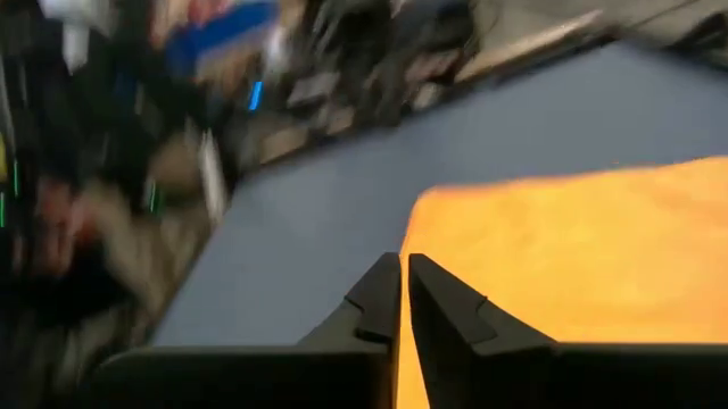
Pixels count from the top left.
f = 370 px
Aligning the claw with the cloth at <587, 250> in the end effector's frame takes 17.3 cm to the right and 8.7 cm down.
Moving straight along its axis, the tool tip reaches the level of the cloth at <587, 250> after 17.9 cm.
